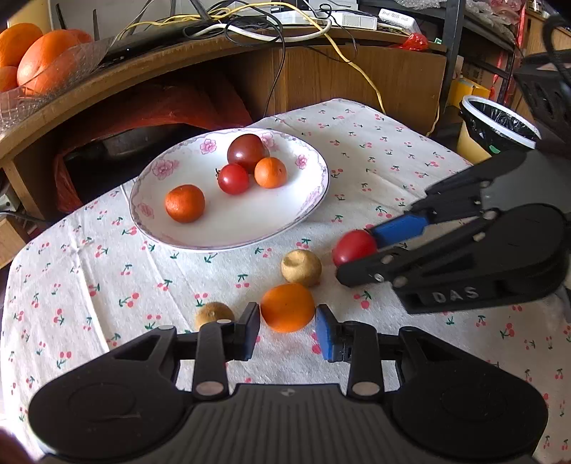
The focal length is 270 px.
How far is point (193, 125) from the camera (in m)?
0.363
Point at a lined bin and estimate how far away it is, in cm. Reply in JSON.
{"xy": [496, 129], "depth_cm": 38.9}
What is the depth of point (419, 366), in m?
0.064
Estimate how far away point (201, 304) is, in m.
0.179
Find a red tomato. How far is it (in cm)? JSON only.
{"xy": [354, 247], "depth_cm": 17.7}
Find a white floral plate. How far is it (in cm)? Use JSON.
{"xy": [307, 210], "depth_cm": 19.3}
